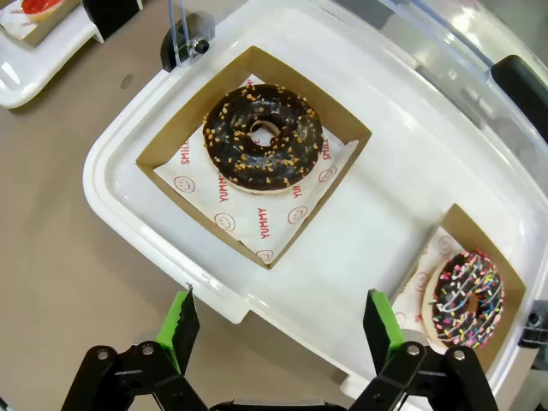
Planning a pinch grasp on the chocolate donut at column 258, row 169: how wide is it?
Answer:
88 millimetres
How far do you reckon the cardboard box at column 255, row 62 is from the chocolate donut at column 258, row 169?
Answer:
Straight line: 108 millimetres.
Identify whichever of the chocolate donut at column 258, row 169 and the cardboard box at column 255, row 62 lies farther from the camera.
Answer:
I think the cardboard box.
